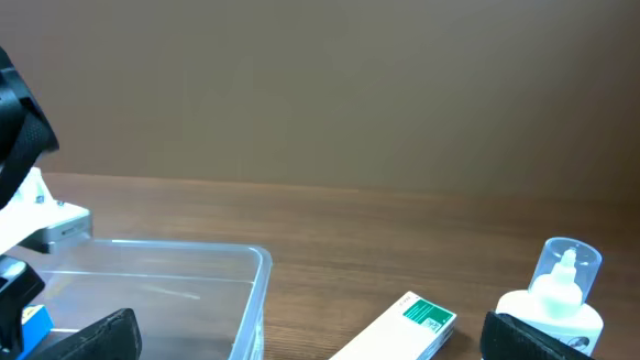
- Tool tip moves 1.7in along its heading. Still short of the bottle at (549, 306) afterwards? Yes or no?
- Yes
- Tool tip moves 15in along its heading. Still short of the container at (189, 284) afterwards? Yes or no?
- No
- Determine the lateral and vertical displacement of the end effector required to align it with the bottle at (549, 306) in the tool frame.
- Right by 0.144m; down by 0.084m
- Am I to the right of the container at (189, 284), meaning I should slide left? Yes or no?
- Yes
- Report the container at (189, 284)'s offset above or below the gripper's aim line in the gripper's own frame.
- Down by 0.123m
